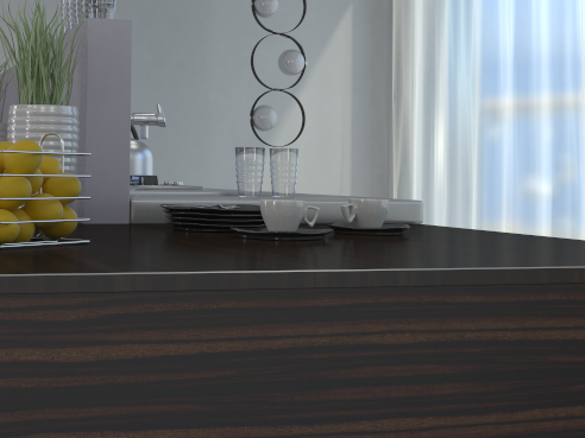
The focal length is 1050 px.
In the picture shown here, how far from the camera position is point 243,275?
1.22 meters

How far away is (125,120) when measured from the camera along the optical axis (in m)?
2.27

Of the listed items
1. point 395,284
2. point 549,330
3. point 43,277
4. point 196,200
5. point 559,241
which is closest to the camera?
point 43,277

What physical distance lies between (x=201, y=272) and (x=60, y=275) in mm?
163

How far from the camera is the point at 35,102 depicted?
2.09 m

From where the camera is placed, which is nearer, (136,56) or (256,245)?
(256,245)

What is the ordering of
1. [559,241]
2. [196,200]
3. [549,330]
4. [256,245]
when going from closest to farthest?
[549,330] < [256,245] < [559,241] < [196,200]

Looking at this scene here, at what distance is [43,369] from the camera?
114 centimetres

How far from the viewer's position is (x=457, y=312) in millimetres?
1340

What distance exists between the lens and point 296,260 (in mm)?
1392

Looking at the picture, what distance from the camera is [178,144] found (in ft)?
22.1

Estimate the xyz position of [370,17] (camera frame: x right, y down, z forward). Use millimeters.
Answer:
(532, -1384, 7241)

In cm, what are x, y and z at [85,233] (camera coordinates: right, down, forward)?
(-38, 3, 189)

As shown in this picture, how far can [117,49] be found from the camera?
7.38 feet

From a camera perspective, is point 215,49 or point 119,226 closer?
point 119,226

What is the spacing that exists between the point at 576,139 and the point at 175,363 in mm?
4554

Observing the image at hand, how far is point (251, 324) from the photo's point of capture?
4.05 ft

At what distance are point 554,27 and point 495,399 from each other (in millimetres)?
4446

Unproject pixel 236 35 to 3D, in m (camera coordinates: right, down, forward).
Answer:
(-0.37, -1.21, 6.86)

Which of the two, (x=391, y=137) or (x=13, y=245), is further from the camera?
(x=391, y=137)

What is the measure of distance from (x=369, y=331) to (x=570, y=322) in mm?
284

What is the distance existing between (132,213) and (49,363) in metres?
1.16

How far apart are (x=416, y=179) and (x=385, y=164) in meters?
0.62
